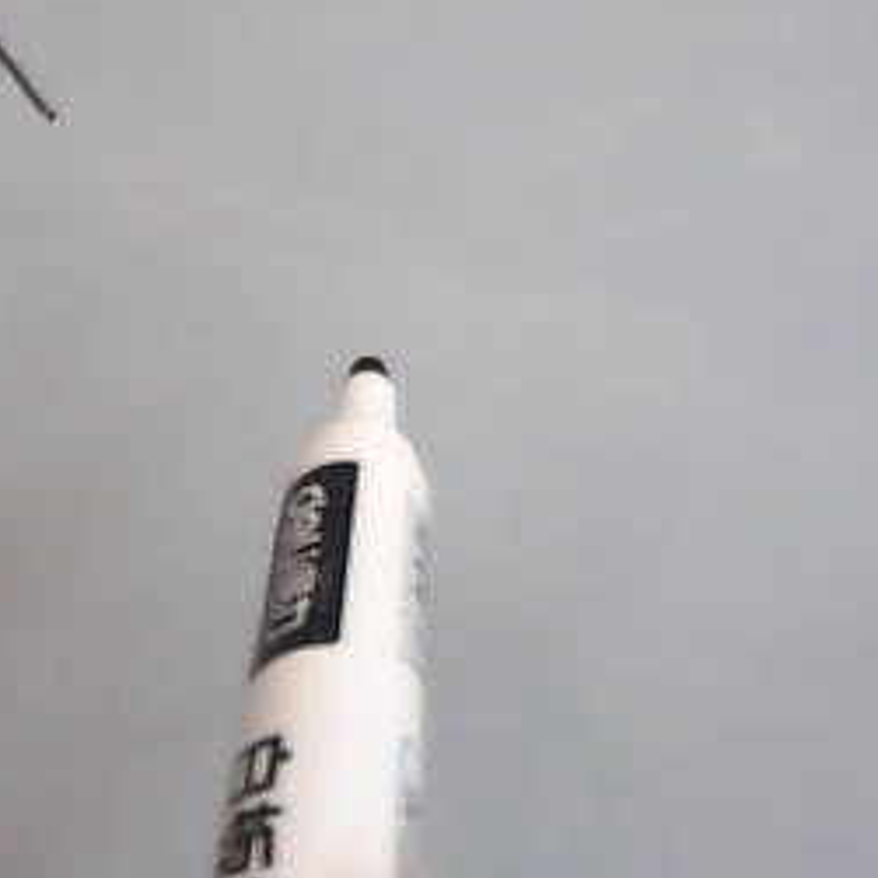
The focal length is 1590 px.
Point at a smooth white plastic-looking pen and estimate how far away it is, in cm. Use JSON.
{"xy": [320, 795], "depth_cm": 11.2}
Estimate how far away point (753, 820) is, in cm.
34.9
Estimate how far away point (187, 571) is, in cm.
36.4
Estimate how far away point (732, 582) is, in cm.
33.3
